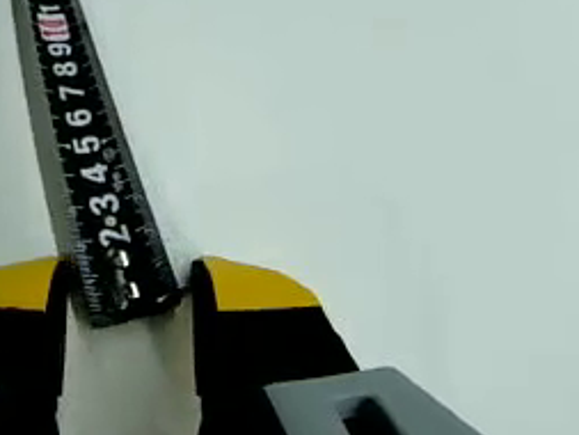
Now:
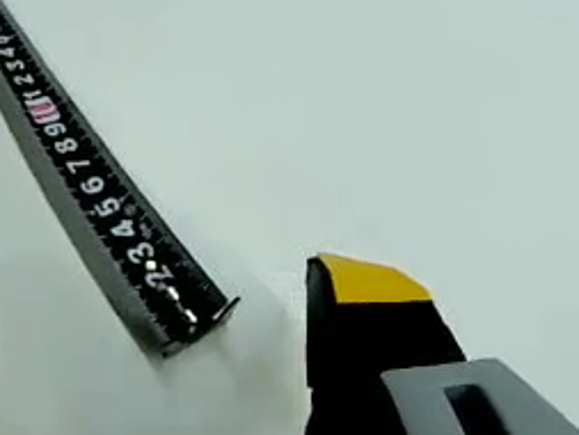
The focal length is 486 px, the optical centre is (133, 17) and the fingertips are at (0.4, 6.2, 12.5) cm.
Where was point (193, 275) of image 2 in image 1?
[150, 246]
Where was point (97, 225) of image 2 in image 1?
[67, 161]
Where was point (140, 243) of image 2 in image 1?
[107, 194]
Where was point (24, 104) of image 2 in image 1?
[35, 16]
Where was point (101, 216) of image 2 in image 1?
[76, 152]
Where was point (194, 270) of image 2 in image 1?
[153, 240]
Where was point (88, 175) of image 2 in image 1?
[77, 105]
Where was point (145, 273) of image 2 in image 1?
[101, 228]
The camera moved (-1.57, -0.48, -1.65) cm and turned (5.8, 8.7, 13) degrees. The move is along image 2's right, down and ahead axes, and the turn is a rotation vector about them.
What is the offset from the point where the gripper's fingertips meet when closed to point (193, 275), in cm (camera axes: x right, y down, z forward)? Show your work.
Match in image 1: (150, 246)
Lens distortion: significant, but it mostly cancels in the depth
With the camera's turn undone = (150, 246) rotated by (-5.8, -8.7, -13) degrees = (135, 307)
Disparity in x = 135 - 193 = -58 px
Pixels from centre = 135 - 133 = 2 px
Depth = (focal length × move right - pixels from centre × move ahead) / disparity = (486 × (-1.57) - 2 × (-1.65)) / (-58) = (-763.02 - (-3.3)) / (-58) = -759.72 / (-58) = 13.1 cm
Right of the camera ≈ 1.8 cm
Down from the camera ≈ 7.8 cm
Offset = (right, down, depth) - fingertips = (1.8, 7.8, 13.1) - (0.4, 6.2, 12.5) = (1.4, 1.6, 0.6) cm
Between the fingers? maybe
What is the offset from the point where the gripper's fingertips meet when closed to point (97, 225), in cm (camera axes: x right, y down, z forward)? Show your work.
Match in image 1: (67, 161)
Lens distortion: significant, but it mostly cancels in the depth
With the camera's turn undone = (67, 161) rotated by (-5.8, -8.7, -13) degrees = (29, 242)
Disparity in x = 29 - 97 = -68 px
Pixels from centre = 29 - 133 = -104 px
Depth = (focal length × move right - pixels from centre × move ahead) / disparity = (486 × (-1.57) - (-104) × (-1.65)) / (-68) = (-763.02 - 171.6) / (-68) = -934.62 / (-68) = 13.7 cm
Right of the camera ≈ -1.1 cm
Down from the camera ≈ 6.3 cm
Offset = (right, down, depth) - fingertips = (-1.1, 6.3, 13.7) - (0.4, 6.2, 12.5) = (-1.5, 0.1, 1.2) cm
Between the fingers? maybe
